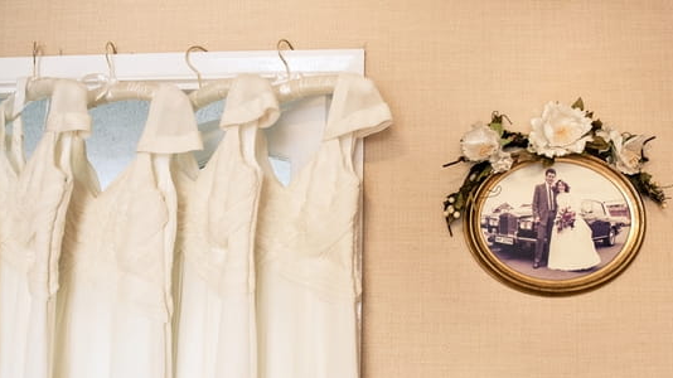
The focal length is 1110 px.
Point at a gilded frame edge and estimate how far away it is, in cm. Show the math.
Pixel: (557, 285)
Edge pixels: (468, 246), (645, 223)
Size in pixels = √((645 − 468)² + (246 − 223)²) = 178 px
True size ≈ 30.5 cm
Depth = focal length × true size / size in pixels = 1110 × 30.5 / 178 = 190.2 cm
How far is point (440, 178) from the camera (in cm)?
193.7
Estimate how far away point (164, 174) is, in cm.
184.4
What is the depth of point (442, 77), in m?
1.956
